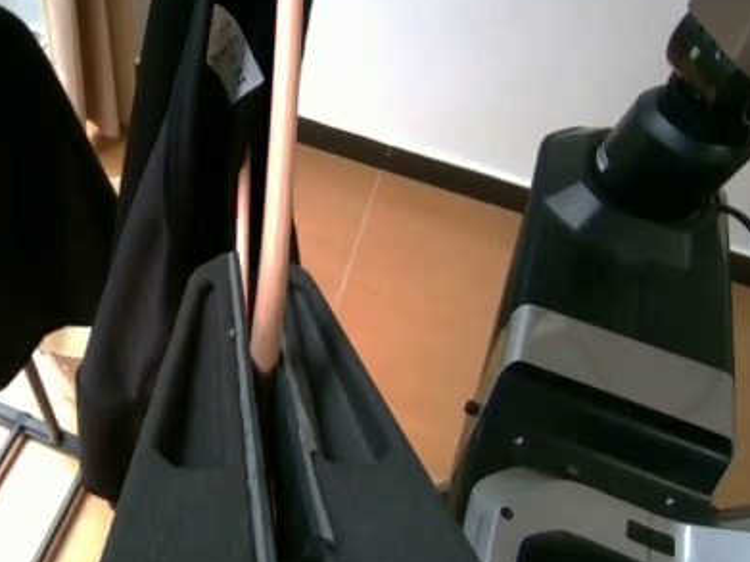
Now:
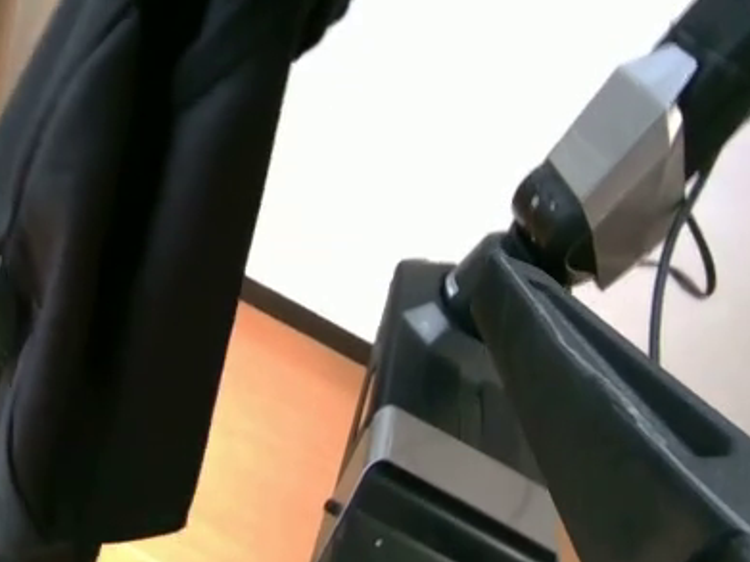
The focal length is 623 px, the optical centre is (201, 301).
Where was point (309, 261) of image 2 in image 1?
[481, 125]
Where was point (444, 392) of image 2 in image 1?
[594, 283]
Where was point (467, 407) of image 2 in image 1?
[622, 295]
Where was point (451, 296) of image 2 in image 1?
[602, 171]
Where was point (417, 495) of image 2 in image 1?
[561, 393]
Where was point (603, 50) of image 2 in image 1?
out of view
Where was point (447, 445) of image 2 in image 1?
[596, 339]
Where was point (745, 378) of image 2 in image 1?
out of view
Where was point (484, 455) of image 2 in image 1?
[641, 344]
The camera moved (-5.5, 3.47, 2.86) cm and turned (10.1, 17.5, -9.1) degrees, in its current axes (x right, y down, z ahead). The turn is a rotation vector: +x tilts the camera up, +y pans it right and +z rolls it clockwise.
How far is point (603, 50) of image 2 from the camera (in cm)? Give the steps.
Match in image 1: out of view, so can't triangulate
Estimated depth ≈ 112.5 cm
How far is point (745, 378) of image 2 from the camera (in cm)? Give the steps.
Match in image 1: out of view, so can't triangulate
Estimated depth ≈ 140.3 cm
